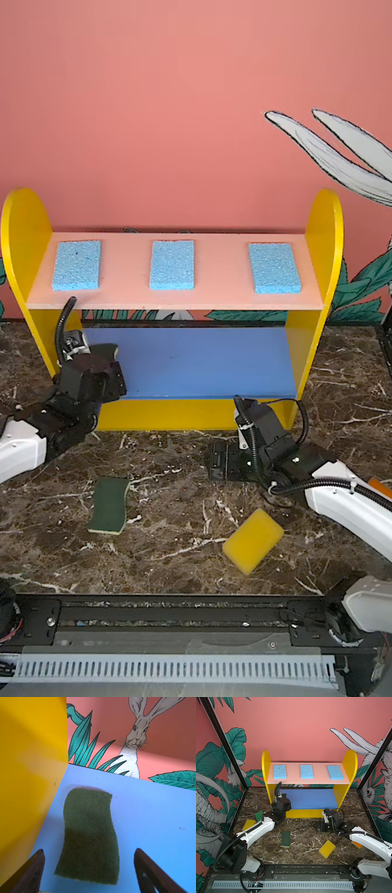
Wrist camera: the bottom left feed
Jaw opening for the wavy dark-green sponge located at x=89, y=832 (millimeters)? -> 68 millimeters
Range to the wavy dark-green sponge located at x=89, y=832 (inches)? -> 5.5 inches
